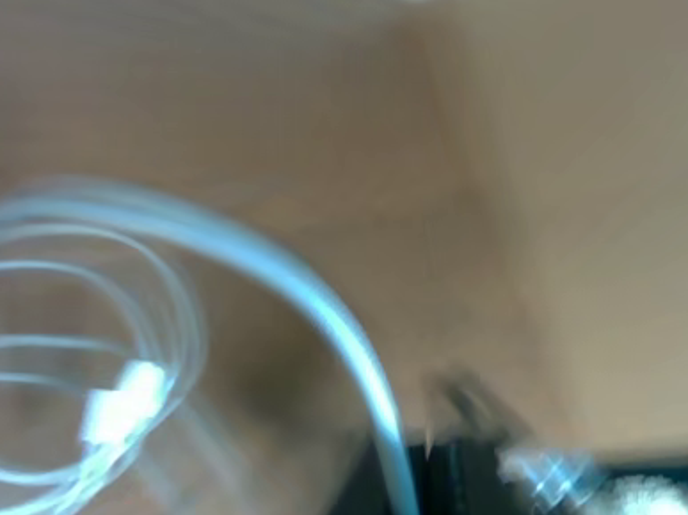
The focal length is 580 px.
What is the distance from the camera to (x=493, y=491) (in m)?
0.070

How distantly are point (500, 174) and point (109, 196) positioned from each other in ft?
1.989

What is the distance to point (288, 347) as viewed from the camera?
1.791ft

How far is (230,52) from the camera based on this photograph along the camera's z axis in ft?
1.941

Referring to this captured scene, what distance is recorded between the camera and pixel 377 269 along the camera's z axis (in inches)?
25.71

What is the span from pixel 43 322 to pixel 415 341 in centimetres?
37.6

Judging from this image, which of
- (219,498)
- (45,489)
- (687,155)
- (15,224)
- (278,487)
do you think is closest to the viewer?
(45,489)

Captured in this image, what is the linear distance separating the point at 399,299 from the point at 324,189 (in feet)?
0.496

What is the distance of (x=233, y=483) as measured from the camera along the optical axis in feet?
1.567

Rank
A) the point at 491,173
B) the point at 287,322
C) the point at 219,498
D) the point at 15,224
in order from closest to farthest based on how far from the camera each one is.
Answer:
the point at 15,224
the point at 219,498
the point at 287,322
the point at 491,173

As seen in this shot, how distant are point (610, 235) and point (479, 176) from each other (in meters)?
0.214

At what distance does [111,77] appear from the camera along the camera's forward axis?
0.501m

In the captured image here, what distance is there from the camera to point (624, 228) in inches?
31.22

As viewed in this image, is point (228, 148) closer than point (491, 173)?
Yes

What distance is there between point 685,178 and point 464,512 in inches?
31.72

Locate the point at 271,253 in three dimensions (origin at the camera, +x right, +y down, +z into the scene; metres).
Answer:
(-0.066, -0.004, 0.561)

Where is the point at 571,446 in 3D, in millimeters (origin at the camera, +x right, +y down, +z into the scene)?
(345, 288, 836)

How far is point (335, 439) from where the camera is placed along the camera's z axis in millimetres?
554

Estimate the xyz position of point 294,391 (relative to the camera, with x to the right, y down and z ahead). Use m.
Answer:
(-0.043, 0.122, 0.538)

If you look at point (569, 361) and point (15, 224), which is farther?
point (569, 361)

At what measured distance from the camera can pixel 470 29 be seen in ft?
2.959

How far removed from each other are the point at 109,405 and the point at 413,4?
69.0 centimetres

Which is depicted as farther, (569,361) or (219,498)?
(569,361)
